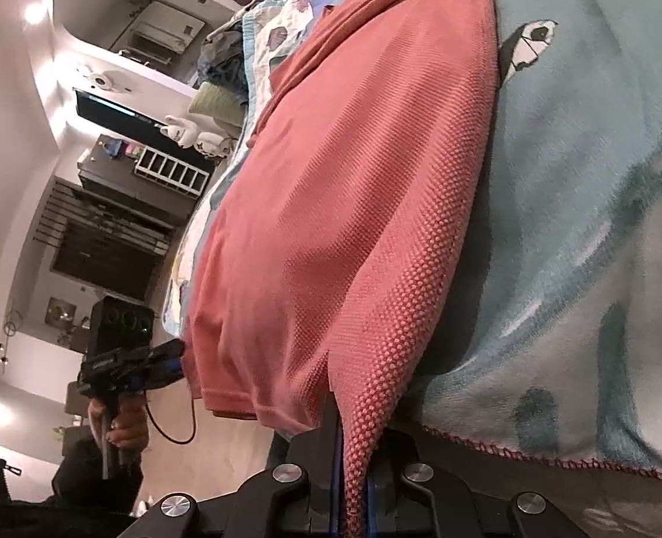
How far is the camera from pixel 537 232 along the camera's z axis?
7.2cm

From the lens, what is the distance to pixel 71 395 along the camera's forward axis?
2422mm

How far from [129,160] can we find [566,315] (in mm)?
4526

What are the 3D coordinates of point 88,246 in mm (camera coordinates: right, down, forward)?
(-3192, -387, 3985)

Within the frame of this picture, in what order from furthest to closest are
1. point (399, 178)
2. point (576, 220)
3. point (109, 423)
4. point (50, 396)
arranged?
point (50, 396), point (109, 423), point (399, 178), point (576, 220)

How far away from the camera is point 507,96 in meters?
0.087

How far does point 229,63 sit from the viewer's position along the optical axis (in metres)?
1.143

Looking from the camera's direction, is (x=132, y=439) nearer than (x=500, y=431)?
No

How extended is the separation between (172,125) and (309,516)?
3.394 meters

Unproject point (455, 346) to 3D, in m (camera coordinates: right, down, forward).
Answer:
(0.031, 0.019, 0.085)

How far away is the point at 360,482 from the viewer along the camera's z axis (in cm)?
7.5

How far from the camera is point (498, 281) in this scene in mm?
79

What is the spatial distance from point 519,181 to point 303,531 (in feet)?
0.314

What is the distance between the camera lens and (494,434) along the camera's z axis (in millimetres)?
74

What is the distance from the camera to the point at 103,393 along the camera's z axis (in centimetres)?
32.2

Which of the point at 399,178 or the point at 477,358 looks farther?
the point at 399,178

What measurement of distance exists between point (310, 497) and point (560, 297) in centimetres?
6.9

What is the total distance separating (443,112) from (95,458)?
0.488m

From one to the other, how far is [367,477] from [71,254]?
16.763 ft

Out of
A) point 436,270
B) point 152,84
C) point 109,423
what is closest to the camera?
point 436,270

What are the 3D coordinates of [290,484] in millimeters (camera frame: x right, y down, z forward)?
(-10, 48, 70)

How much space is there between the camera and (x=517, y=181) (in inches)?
3.17

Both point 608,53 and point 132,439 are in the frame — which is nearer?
point 608,53
